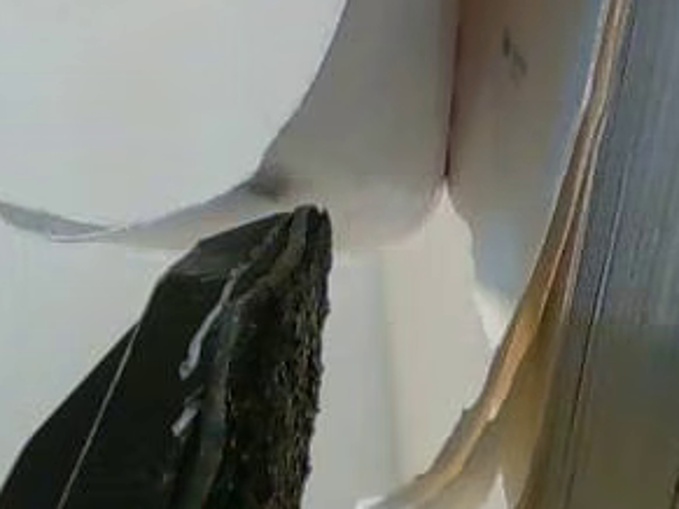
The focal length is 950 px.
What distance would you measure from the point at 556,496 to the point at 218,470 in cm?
4.9

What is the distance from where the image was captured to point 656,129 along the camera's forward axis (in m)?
0.08

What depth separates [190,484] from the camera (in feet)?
0.22

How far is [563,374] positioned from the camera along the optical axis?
0.312ft

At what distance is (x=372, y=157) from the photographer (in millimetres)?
147

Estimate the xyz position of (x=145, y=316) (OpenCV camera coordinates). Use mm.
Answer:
(-16, 5, 81)

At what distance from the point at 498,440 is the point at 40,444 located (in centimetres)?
5.2

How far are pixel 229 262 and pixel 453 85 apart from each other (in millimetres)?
75

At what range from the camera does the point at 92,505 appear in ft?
0.22

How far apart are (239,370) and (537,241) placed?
1.54 inches

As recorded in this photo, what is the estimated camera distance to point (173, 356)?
0.248 ft

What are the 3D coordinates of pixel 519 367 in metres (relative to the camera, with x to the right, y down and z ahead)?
(0.019, 0.012, 0.099)

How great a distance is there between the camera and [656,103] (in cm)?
8.2

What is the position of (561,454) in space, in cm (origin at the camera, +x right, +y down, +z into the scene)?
(2.3, 2.1, 10.1)

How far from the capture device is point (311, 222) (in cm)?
9.6

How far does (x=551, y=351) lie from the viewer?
3.73 inches
